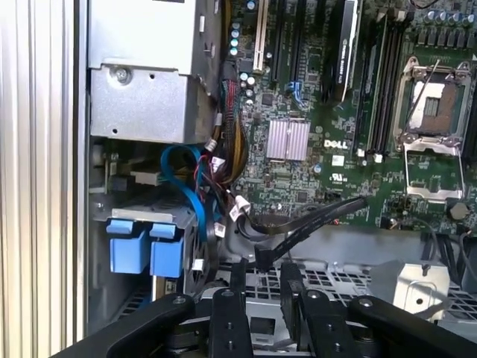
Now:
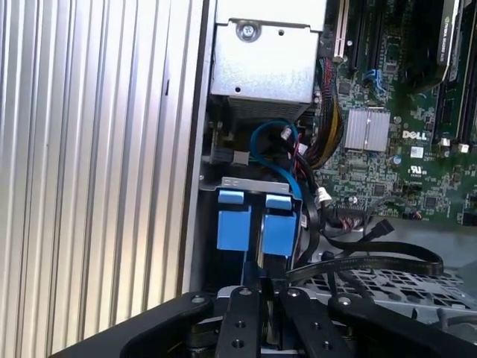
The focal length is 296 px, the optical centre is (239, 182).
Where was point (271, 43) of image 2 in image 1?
[144, 86]
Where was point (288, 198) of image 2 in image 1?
[172, 227]
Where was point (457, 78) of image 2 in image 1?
[370, 92]
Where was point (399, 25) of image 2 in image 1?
[320, 35]
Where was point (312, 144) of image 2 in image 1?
[226, 159]
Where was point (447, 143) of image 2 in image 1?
[362, 154]
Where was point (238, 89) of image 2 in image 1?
[115, 131]
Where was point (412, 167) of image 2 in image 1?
[333, 175]
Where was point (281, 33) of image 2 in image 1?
[152, 76]
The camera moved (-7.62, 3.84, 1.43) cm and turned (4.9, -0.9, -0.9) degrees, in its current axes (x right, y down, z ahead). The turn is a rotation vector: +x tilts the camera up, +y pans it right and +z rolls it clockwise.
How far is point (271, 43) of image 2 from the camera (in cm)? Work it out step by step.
In image 1: (144, 86)
Lens distortion: small
With the camera's turn undone = (144, 86) rotated by (-4.9, 0.9, 0.9) degrees = (153, 112)
Shift in x = 153 - 271 = -118 px
Pixels from centre = 153 - 239 = -86 px
Depth = (focal length * move right - pixels from centre * move ahead) / shift = (296 * (-7.62) - (-86) * 1.43) / (-118) = (-2255.52 - (-122.98)) / (-118) = -2132.54 / (-118) = 18.1 cm
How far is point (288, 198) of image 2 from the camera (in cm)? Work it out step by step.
In image 1: (172, 227)
Lens distortion: small
With the camera's turn undone = (172, 227) rotated by (-4.9, 0.9, 0.9) degrees = (175, 252)
Shift in x = 175 - 288 = -113 px
Pixels from centre = 175 - 239 = -64 px
Depth = (focal length * move right - pixels from centre * move ahead) / shift = (296 * (-7.62) - (-64) * 1.43) / (-113) = (-2255.52 - (-91.52)) / (-113) = -2164 / (-113) = 19.2 cm
